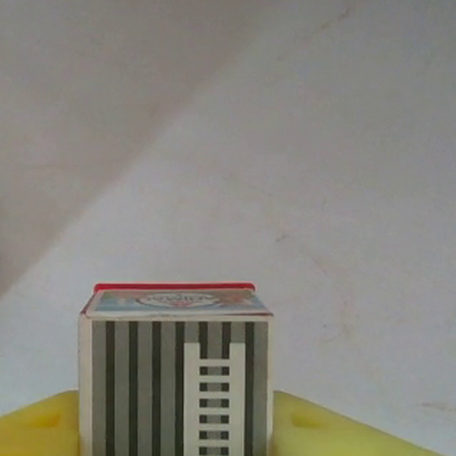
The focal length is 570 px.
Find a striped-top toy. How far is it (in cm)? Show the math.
Location: (172, 415)
Edge pixels: (79, 405), (273, 405)
Span in pixels = 273 − 79 = 194 px
Physical span ≈ 2.7 cm
Distance = focal length × physical span / span in pixels = 570 × 2.7 / 194 = 7.9 cm
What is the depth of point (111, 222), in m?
0.209
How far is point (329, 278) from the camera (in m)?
0.206
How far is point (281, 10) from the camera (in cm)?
21.8
